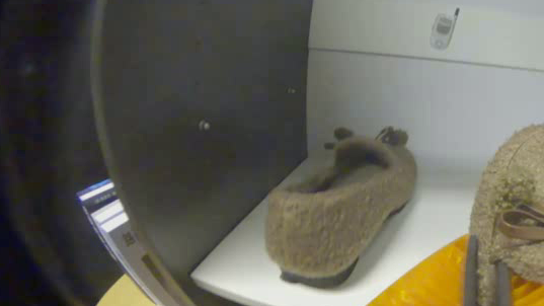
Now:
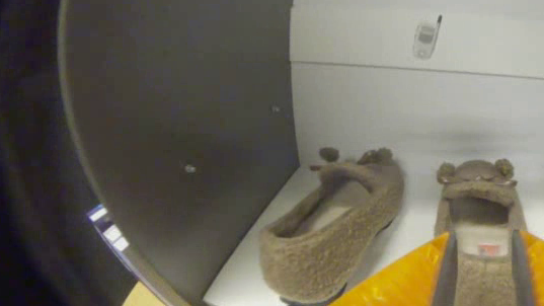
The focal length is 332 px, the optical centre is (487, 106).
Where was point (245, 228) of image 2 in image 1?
[247, 210]
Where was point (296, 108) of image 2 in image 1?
[309, 96]
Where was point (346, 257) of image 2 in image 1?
[362, 225]
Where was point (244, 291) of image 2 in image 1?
[239, 269]
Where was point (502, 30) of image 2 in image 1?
[515, 25]
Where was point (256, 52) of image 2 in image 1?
[280, 30]
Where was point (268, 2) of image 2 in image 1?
out of view
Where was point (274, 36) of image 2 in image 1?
[296, 20]
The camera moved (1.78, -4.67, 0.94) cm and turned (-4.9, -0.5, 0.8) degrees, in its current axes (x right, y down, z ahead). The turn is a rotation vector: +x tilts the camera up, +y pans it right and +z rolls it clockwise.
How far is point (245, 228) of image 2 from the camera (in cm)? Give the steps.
In image 1: (247, 210)
Lens distortion: too large to triangulate
Depth ~ 23.2 cm
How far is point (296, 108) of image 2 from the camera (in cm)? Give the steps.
In image 1: (309, 96)
Lens distortion: too large to triangulate
Depth ~ 36.8 cm
